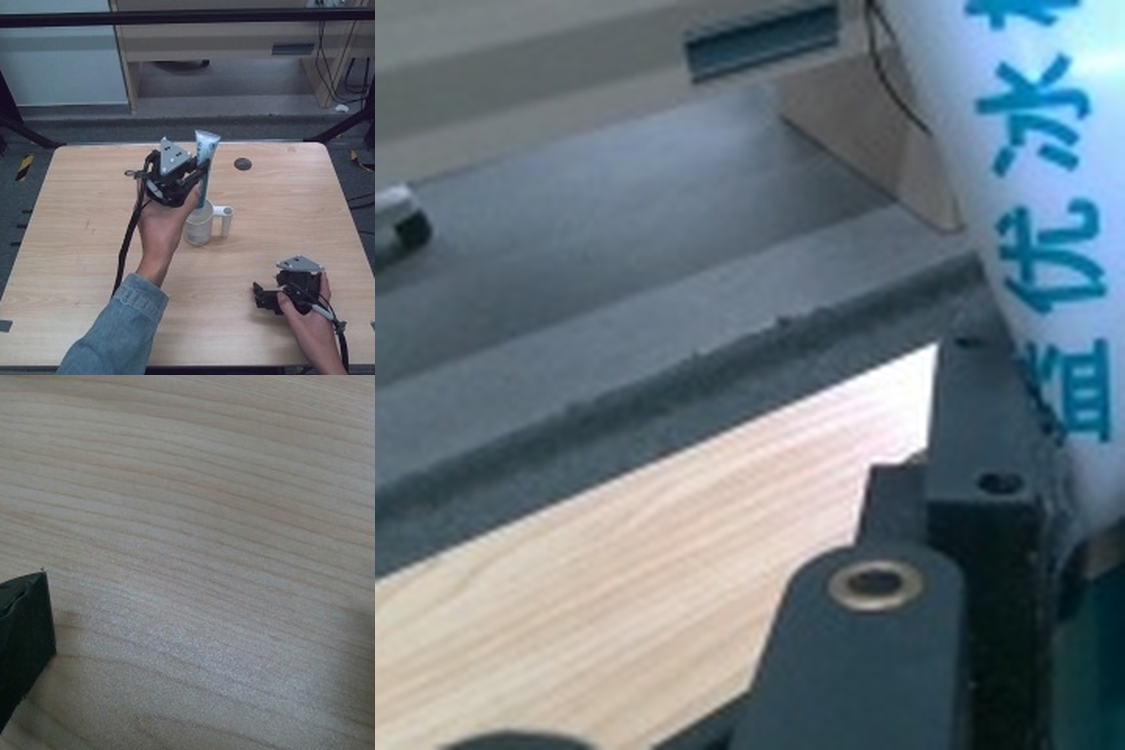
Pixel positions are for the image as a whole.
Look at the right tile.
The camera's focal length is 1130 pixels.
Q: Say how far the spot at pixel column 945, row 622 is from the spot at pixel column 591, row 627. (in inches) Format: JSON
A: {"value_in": 14.4}
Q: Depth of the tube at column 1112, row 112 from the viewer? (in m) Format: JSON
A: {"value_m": 0.075}
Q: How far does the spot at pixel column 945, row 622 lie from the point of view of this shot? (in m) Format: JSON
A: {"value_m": 0.066}
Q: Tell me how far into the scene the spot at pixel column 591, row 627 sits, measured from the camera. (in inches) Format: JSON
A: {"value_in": 16.4}
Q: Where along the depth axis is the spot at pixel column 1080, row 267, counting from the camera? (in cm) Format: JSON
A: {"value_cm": 8.0}
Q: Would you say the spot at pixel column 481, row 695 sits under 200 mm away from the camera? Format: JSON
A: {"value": false}
